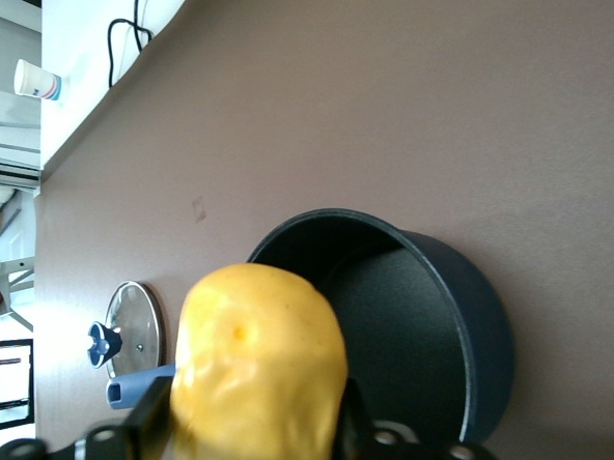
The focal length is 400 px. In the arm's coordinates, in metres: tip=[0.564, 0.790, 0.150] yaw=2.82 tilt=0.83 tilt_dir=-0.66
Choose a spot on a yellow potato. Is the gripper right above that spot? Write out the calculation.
Yellow potato: at (259, 380)
Spot straight below the gripper: (430, 357)
Offset right in the picture: about 0.032 m, ignoring height (the point only appears left of the landing spot because of the viewpoint)
Offset up in the picture: about 0.014 m, ignoring height (the point only appears below the landing spot because of the viewpoint)
Picture right, in the arm's axes = (cos(yaw), sin(yaw)) = (cos(2.82), sin(2.82)) = (-0.949, 0.316)
Picture up, in the arm's axes = (-sin(yaw), cos(yaw)) = (-0.316, -0.949)
Move = offset right * picture right + offset up * picture up = 0.032 * (-0.949, 0.316) + 0.014 * (-0.316, -0.949) = (-0.035, -0.003) m
Target = tip + move = (0.564, 0.790) + (-0.035, -0.003) = (0.529, 0.787) m
Distance to move = sqrt((-0.035)^2 + (-0.003)^2) = 0.035 m
Lined up (within 0.02 m)? 0.035 >= 0.02, so no
